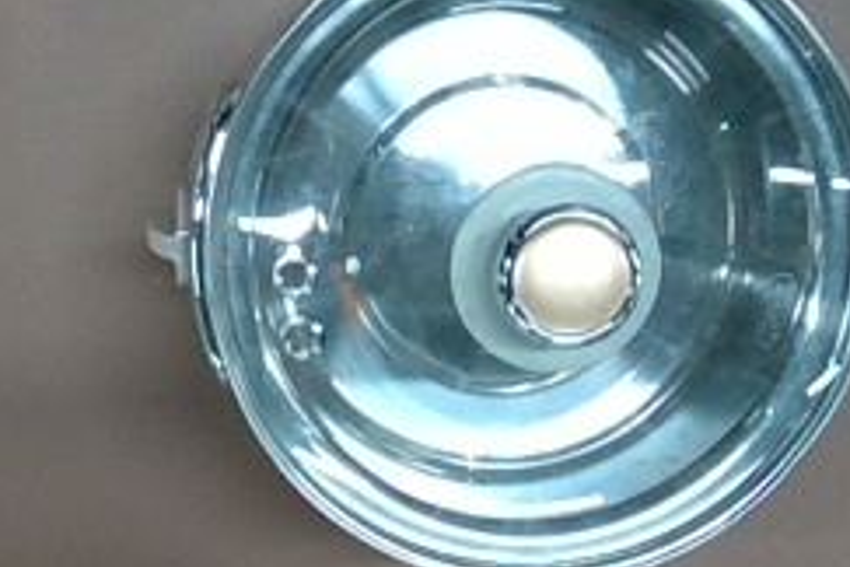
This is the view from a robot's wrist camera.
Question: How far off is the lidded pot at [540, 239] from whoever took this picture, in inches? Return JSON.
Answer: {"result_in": 16.8}

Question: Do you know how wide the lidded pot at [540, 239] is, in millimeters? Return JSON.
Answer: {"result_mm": 249}

